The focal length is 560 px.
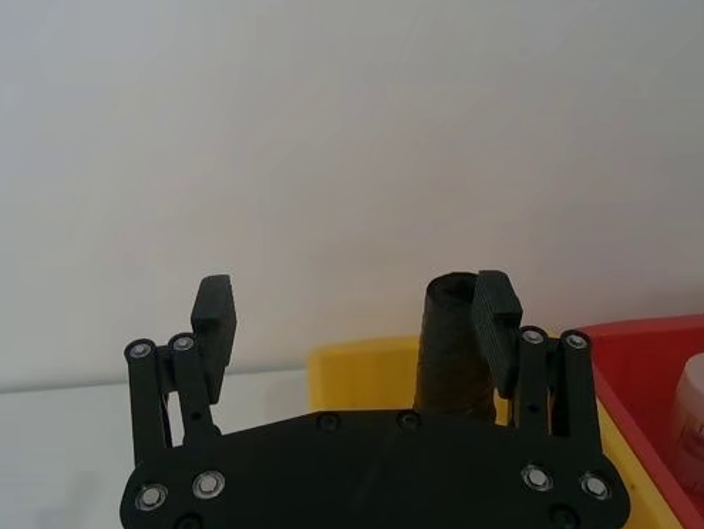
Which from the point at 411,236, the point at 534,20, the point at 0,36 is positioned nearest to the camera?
the point at 0,36

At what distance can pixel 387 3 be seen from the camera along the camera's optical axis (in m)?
0.340

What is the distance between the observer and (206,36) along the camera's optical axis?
32.8 cm

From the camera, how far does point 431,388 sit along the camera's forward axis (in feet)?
1.000

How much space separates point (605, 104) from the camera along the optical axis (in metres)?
0.397

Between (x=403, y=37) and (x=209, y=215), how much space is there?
17.8cm

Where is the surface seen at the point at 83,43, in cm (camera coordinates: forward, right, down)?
(32.2, -16.0, -13.1)

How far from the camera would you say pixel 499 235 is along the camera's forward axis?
0.430 metres

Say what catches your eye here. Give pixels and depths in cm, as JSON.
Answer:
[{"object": "roll", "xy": [451, 343], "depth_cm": 28.7}]

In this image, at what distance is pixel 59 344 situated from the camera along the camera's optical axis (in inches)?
17.46

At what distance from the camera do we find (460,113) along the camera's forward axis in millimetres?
379

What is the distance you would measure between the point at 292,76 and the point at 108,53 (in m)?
0.111

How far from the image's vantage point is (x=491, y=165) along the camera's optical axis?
401 mm

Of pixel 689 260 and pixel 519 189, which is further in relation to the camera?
pixel 689 260

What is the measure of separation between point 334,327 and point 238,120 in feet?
0.606

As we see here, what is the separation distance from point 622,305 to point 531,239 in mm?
120

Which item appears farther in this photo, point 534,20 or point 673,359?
point 673,359

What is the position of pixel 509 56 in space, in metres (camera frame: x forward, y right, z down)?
(0.368, 0.105, -0.138)
